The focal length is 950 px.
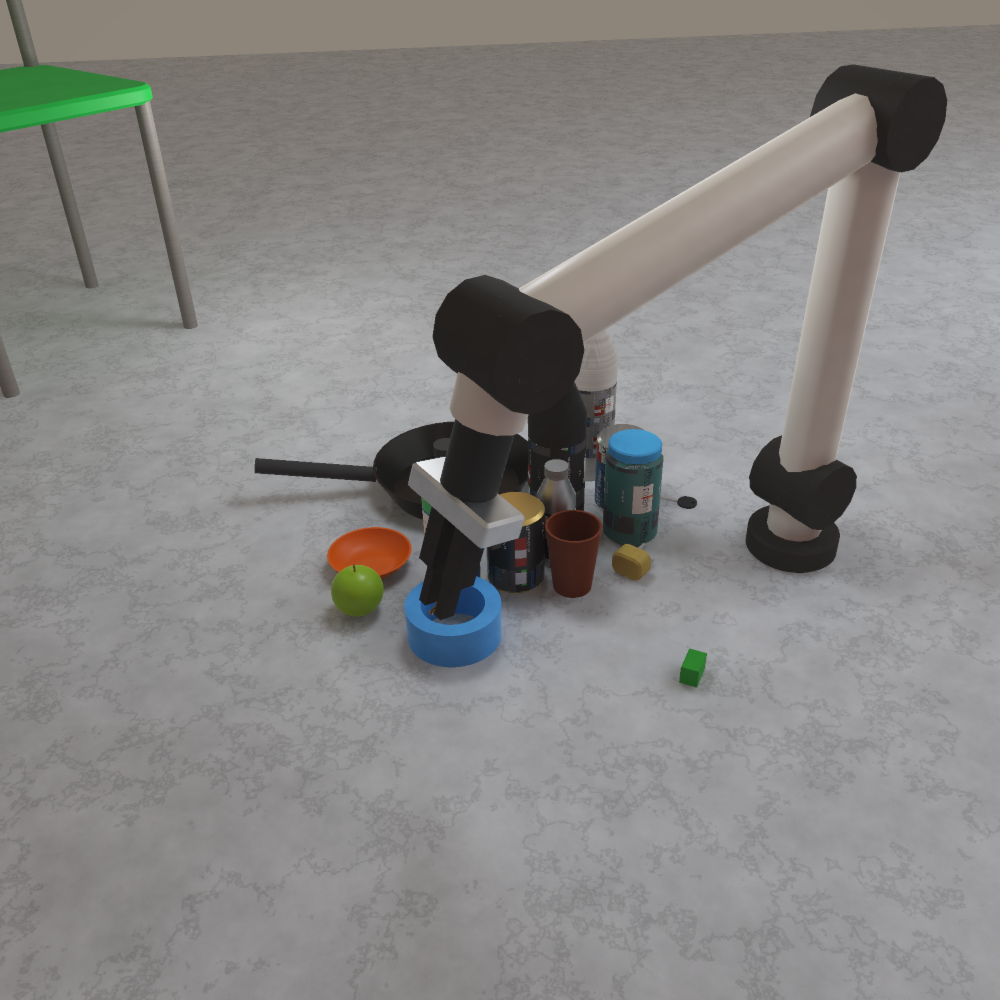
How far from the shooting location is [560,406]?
3.857 feet

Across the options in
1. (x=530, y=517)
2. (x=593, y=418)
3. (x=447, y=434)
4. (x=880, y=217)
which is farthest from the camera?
(x=447, y=434)

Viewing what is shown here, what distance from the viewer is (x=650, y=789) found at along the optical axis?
3.077 ft

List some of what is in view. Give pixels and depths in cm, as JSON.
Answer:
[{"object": "key", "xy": [683, 501], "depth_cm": 135.5}, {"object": "bowl", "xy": [370, 550], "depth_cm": 127.4}]

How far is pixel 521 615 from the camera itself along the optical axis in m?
1.162

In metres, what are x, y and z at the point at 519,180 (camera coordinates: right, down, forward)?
(0.058, -0.944, 2.794)

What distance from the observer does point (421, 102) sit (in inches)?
148.88

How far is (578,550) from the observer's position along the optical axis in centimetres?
113.5

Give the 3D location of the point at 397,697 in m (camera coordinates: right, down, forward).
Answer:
(-0.114, 0.219, 1.051)

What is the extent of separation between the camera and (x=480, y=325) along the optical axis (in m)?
0.757

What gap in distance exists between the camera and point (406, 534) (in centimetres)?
131.0

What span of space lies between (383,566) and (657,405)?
1.995ft

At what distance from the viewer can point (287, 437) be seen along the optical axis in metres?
1.545

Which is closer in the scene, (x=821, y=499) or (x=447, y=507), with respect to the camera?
(x=447, y=507)

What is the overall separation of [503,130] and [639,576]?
256.1cm

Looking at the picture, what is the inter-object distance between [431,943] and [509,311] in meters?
0.536

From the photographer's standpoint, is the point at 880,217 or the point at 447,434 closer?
the point at 880,217

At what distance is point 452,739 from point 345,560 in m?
0.345
